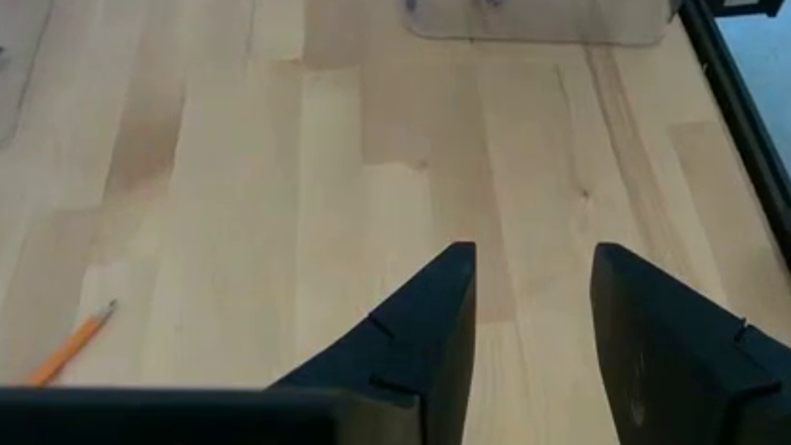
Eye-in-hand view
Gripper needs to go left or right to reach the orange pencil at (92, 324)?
Left

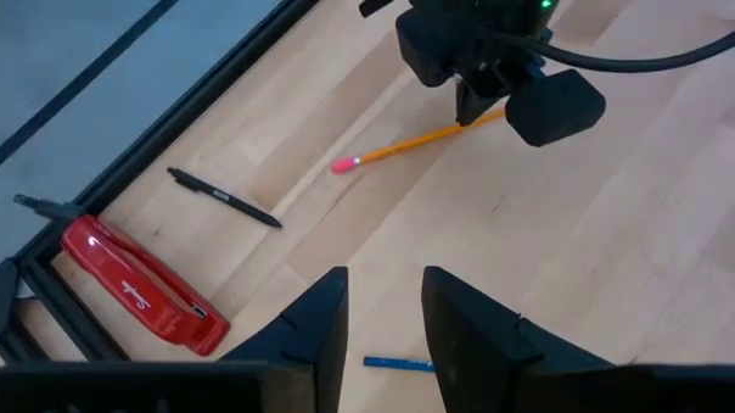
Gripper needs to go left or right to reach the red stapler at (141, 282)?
Left

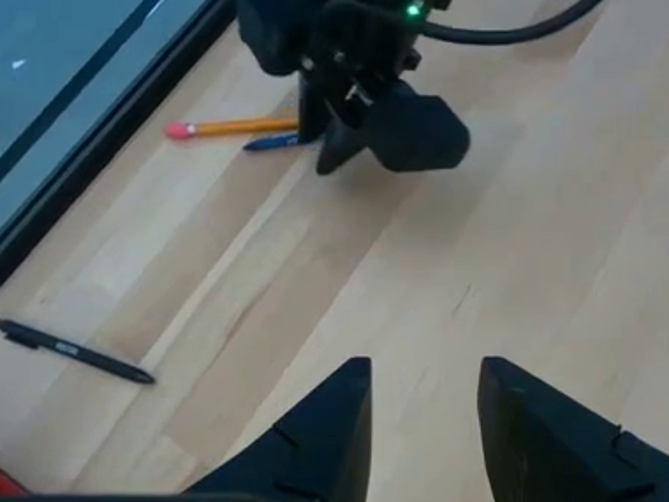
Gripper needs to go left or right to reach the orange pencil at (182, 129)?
Left

